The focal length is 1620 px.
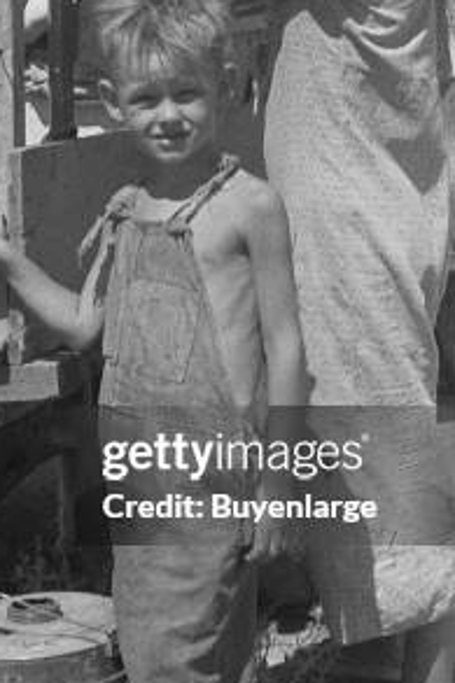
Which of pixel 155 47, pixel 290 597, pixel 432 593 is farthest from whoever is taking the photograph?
pixel 290 597

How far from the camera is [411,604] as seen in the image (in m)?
2.91

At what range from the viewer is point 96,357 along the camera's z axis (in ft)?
9.82

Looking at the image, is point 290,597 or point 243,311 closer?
point 243,311

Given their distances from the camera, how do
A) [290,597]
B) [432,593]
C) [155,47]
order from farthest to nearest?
[290,597] > [432,593] > [155,47]

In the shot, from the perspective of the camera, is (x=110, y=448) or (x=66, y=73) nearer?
(x=110, y=448)

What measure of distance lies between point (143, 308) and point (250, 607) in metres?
0.50

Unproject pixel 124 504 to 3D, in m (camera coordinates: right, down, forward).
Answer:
(-0.16, 0.25, 2.51)

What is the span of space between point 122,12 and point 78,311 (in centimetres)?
48

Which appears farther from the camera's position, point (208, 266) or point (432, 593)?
point (432, 593)

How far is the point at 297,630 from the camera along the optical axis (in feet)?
12.1

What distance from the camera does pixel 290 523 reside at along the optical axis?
2570mm

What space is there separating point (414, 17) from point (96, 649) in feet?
3.94

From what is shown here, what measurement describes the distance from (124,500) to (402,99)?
2.90 feet

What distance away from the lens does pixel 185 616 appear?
2443 mm

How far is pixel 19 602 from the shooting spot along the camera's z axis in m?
2.60

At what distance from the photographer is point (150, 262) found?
2.51 m

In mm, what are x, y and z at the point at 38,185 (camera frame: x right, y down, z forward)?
(-325, -269, 2764)

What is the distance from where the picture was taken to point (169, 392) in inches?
97.8

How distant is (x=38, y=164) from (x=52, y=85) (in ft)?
1.03

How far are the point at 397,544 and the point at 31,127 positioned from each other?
4.67ft

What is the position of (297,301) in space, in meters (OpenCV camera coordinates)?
(0.11, -0.07, 2.66)

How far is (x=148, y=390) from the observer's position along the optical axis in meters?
2.50
